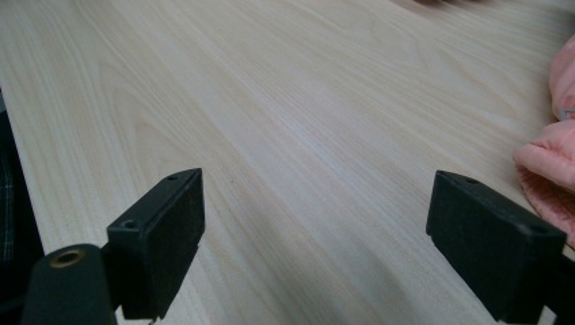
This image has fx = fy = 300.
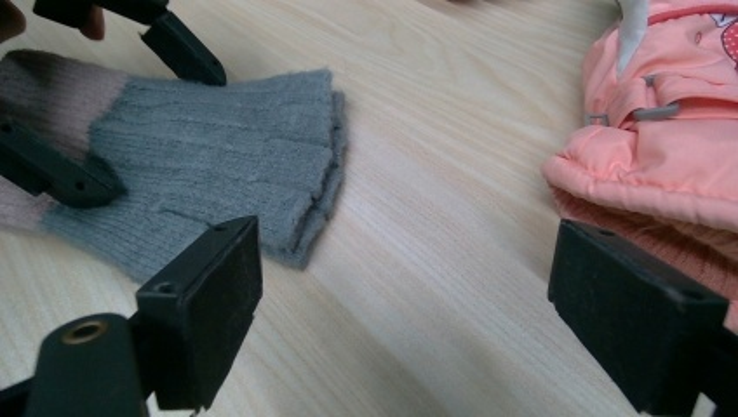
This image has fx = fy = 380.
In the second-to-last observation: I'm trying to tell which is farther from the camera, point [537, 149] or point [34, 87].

The more distant is point [34, 87].

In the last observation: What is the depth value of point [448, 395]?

Roughly 12.4 cm from the viewpoint.

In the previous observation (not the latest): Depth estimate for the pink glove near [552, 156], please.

11.2 cm, roughly.

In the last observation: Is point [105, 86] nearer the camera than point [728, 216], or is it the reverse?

Point [728, 216] is closer to the camera.

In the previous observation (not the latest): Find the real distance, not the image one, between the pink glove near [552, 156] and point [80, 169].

Best guess: 22.7 cm.

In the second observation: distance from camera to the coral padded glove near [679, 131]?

11.8 cm, roughly.

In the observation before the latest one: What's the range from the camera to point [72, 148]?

Estimated at 17.7 cm.

